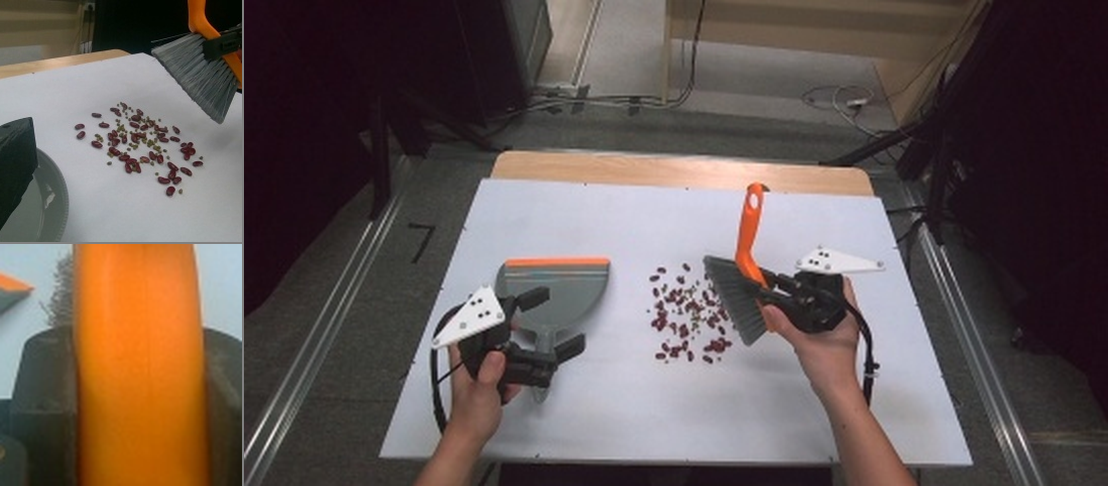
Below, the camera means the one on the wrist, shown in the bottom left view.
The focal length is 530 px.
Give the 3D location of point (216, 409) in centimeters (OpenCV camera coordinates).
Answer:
(1.5, 0.7, 8.4)

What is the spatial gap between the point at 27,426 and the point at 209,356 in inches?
1.42

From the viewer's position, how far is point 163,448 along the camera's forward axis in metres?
0.08

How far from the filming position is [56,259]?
14.95 inches

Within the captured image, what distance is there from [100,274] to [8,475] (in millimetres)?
34

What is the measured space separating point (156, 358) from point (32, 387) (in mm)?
20

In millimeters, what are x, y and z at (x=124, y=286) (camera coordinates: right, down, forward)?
(0, -12, 79)

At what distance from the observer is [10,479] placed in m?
0.07

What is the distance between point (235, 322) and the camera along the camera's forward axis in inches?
12.17

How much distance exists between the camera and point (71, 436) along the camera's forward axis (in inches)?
3.00

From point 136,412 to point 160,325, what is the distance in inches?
0.56

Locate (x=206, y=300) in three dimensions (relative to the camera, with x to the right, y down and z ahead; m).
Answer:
(0.052, -0.039, 0.327)

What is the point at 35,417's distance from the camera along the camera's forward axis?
0.247 feet

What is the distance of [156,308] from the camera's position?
81 mm

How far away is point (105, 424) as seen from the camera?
3.31 inches

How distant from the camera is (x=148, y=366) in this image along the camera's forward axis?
0.08 metres
